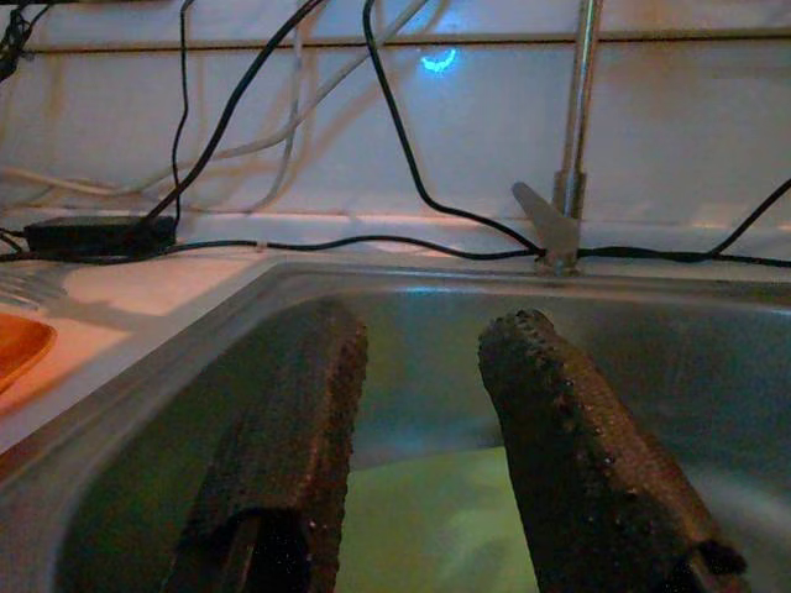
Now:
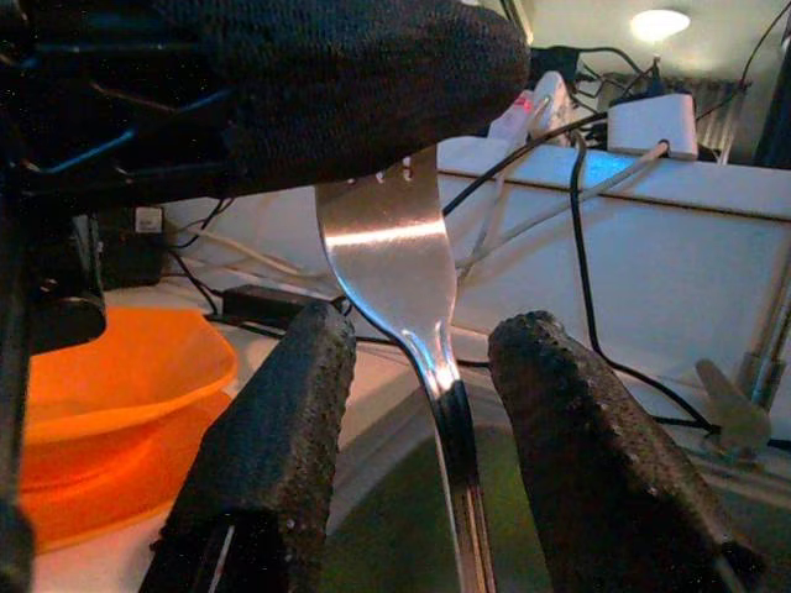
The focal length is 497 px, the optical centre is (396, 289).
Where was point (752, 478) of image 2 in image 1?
[573, 282]
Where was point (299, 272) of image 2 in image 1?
[112, 190]
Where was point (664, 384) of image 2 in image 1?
[499, 222]
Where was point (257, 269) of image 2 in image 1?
[66, 201]
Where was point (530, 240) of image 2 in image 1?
[347, 104]
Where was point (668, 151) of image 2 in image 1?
out of view
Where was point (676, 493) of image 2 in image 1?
on the gripper
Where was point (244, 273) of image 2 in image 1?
[50, 208]
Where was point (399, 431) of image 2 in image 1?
[238, 313]
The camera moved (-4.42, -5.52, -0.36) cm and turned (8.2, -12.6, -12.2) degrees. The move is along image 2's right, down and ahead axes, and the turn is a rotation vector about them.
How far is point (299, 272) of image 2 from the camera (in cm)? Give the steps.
Same point in image 1: (112, 190)
Lens distortion: small
Corrected for the turn = (112, 190) rotated by (-8.2, 12.6, 12.2) degrees = (263, 227)
Disparity in y = 227 - 272 = -45 px
Pixels from centre = 227 - 289 = -62 px
Depth = (focal length · move down - pixels from centre · move ahead) / disparity = (497 · (-5.52) - (-62) · (-0.36)) / (-45) = (-2743.44 - 22.32) / (-45) = -2765.76 / (-45) = 61.5 cm
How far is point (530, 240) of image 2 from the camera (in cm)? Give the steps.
Same point in image 1: (347, 104)
Lens distortion: small
Corrected for the turn = (347, 104) rotated by (-8.2, 12.6, 12.2) degrees = (488, 185)
Disparity in y = 185 - 240 = -55 px
Pixels from centre = 185 - 289 = -104 px
Depth = (focal length · move down - pixels from centre · move ahead) / disparity = (497 · (-5.52) - (-104) · (-0.36)) / (-55) = (-2743.44 - 37.44) / (-55) = -2780.88 / (-55) = 50.6 cm
